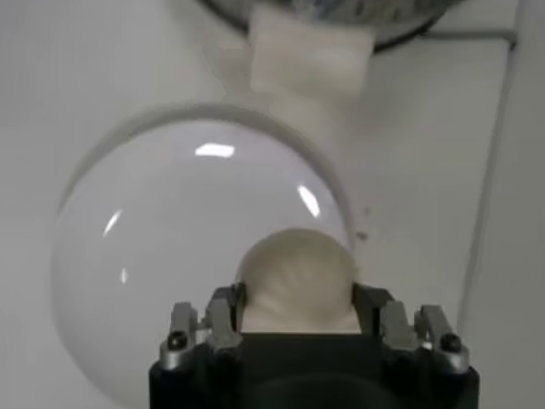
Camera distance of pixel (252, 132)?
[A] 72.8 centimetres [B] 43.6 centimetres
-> B
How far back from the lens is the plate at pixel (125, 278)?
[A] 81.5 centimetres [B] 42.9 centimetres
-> B
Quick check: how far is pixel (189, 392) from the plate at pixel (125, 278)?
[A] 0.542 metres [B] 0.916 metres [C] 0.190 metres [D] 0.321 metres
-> D
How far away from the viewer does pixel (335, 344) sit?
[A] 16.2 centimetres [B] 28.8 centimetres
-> A
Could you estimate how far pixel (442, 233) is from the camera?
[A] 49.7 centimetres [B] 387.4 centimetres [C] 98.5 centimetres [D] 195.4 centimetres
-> A
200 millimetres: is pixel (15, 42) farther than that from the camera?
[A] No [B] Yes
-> B
